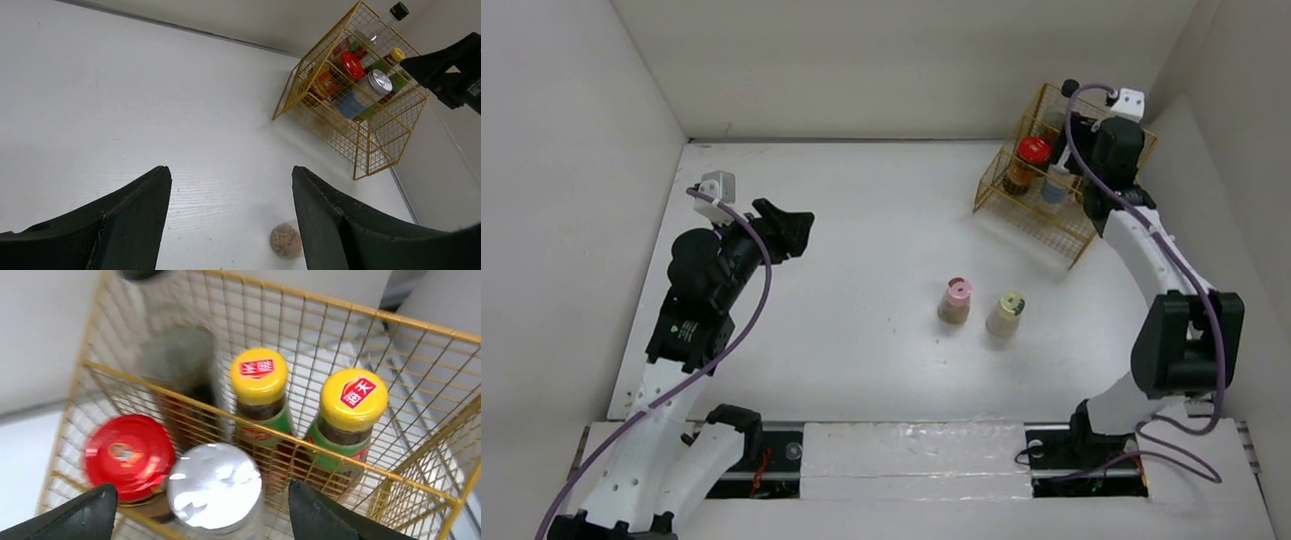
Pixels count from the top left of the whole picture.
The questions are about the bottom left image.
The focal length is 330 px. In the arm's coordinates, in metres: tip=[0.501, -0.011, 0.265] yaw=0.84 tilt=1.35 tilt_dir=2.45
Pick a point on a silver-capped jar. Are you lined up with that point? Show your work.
Silver-capped jar: pixel (214, 485)
Where the gripper would land if lowered straight down: (217, 517)
Offset right in the image ≈ -0.002 m
Offset up in the image ≈ 0.019 m
Image right, in the arm's axes = (cos(yaw), sin(yaw)) = (cos(0.84), sin(0.84)) = (0.667, 0.745)
Image up, in the arm's axes = (-sin(yaw), cos(yaw)) = (-0.745, 0.667)
Move = offset right × image right + offset up × image up = -0.002 × (0.667, 0.745) + 0.019 × (-0.745, 0.667) = (-0.015, 0.011) m
Goal = tip + move = (0.501, -0.011) + (-0.015, 0.011) = (0.486, 0.000) m
Distance to move = √((-0.015)² + 0.011²) = 0.019 m
Lined up (within 0.02 m)? 0.019 < 0.02, so yes
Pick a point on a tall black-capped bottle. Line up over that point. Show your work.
Tall black-capped bottle: pixel (182, 358)
Where the gripper would land if lowered straight down: (217, 517)
Offset right in the image ≈ -0.017 m
Offset up in the image ≈ 0.096 m
Image right, in the arm's axes = (cos(yaw), sin(yaw)) = (cos(0.84), sin(0.84)) = (0.667, 0.745)
Image up, in the arm's axes = (-sin(yaw), cos(yaw)) = (-0.745, 0.667)
Move = offset right × image right + offset up × image up = -0.017 × (0.667, 0.745) + 0.096 × (-0.745, 0.667) = (-0.083, 0.051) m
Goal = tip + move = (0.501, -0.011) + (-0.083, 0.051) = (0.418, 0.040) m
Distance to move = √((-0.083)² + 0.051²) = 0.097 m
Lined up already (within 0.02 m)? 0.097 ≥ 0.02, so no
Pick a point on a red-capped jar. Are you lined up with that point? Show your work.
Red-capped jar: pixel (128, 458)
Where the gripper would land if lowered straight down: (217, 517)
Offset right in the image ≈ -0.063 m
Offset up in the image ≈ 0.047 m
Image right, in the arm's axes = (cos(yaw), sin(yaw)) = (cos(0.84), sin(0.84)) = (0.667, 0.745)
Image up, in the arm's axes = (-sin(yaw), cos(yaw)) = (-0.745, 0.667)
Move = offset right × image right + offset up × image up = -0.063 × (0.667, 0.745) + 0.047 × (-0.745, 0.667) = (-0.077, -0.016) m
Goal = tip + move = (0.501, -0.011) + (-0.077, -0.016) = (0.424, -0.027) m
Distance to move = √((-0.077)² + (-0.016)²) = 0.079 m
Lined up (within 0.02 m)? 0.079 ≥ 0.02, so no
